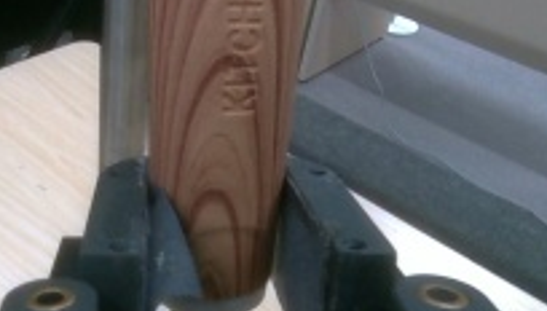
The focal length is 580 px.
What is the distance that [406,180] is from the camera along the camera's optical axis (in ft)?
5.584

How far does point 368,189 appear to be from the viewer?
5.388 ft

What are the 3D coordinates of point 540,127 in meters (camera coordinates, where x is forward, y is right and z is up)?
(2.056, 0.830, 0.088)

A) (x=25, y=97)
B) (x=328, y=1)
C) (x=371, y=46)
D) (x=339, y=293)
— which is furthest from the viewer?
(x=371, y=46)

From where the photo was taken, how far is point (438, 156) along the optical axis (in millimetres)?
1821

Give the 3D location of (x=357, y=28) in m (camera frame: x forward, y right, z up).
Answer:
(2.106, 0.278, 0.437)

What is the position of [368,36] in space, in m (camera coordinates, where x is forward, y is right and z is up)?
(2.209, 0.328, 0.428)

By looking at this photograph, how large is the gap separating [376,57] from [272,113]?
219.6 centimetres

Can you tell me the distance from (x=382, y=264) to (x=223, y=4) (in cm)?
4.1

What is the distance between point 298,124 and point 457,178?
1.512 ft

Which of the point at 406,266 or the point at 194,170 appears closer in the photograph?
the point at 194,170

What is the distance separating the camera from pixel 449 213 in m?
1.634

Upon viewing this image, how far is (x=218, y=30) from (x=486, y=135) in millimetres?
1981

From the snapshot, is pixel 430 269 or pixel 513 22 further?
pixel 513 22

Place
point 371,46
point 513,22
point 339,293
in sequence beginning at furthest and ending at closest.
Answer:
point 371,46 → point 513,22 → point 339,293

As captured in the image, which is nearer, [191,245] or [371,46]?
[191,245]

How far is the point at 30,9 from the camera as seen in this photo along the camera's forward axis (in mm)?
1333

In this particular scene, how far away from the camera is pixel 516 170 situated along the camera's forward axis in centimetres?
184.4

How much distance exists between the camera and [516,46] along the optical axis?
1.603 metres

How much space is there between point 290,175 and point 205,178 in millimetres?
15

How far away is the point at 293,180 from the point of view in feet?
0.316

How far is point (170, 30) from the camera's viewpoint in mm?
85
